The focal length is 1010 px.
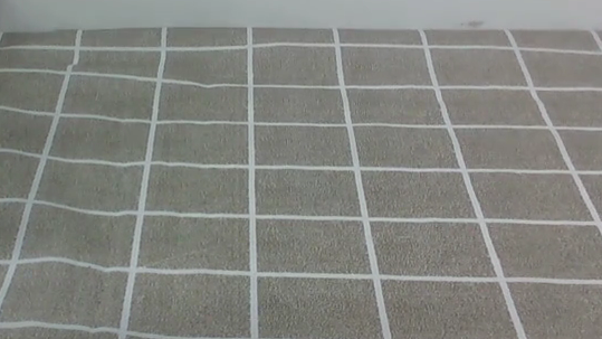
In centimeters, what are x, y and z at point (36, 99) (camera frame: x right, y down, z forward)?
(-13.6, -3.7, 51.0)

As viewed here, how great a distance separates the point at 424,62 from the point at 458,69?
0.019 meters

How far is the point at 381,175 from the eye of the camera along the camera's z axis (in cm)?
47.1

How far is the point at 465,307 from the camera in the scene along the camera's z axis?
397mm

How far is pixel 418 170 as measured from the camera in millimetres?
476

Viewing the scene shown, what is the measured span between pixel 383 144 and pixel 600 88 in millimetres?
132

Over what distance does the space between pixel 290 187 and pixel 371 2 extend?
174 mm

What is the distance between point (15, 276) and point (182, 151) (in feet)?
0.381

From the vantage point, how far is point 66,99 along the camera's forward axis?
513 mm

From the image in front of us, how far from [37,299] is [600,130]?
28.7cm

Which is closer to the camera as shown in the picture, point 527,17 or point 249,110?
point 249,110

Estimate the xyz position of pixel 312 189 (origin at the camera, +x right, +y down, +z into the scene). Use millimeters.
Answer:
(5, 9, 456)

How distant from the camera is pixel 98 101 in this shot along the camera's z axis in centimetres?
51.3

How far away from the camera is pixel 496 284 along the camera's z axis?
409 mm

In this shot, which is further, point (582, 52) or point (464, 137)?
point (582, 52)

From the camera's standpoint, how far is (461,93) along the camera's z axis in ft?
1.769

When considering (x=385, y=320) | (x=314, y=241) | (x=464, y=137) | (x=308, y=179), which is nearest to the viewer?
(x=385, y=320)

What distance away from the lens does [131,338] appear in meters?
0.367

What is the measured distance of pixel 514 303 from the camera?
40.0 centimetres

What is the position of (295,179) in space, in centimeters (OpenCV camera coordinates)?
(-0.3, 0.5, 46.3)

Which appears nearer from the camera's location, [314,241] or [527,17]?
[314,241]

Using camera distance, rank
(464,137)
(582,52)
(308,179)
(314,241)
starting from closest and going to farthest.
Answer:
(314,241)
(308,179)
(464,137)
(582,52)

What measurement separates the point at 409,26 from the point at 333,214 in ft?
0.636
